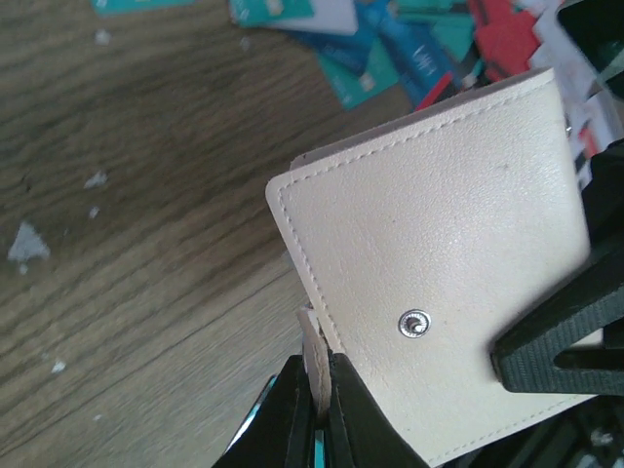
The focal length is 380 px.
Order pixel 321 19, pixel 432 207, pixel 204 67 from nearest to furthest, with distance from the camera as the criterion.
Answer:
pixel 432 207
pixel 204 67
pixel 321 19

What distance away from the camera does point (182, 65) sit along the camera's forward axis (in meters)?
0.212

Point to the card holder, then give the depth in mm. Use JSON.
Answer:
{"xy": [439, 254], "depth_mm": 103}

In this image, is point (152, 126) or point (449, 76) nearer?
point (152, 126)

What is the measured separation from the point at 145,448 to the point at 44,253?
0.352 ft

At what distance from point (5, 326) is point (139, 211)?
0.077 m

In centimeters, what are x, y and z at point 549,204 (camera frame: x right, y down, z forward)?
(6.1, -0.9, 10.0)

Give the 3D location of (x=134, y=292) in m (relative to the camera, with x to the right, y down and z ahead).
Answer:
(-0.092, 0.028, 0.193)

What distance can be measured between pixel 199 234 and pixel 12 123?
3.91 inches

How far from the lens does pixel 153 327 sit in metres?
0.195

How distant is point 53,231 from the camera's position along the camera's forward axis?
180mm

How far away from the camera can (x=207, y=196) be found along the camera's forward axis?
0.695ft

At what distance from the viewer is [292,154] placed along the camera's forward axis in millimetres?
235

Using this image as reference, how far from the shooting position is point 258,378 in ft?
0.708

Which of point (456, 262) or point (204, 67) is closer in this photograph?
point (456, 262)

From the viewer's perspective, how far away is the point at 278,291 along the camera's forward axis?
8.86 inches

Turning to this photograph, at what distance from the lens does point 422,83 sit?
11.20 inches

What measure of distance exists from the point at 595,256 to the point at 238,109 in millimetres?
188
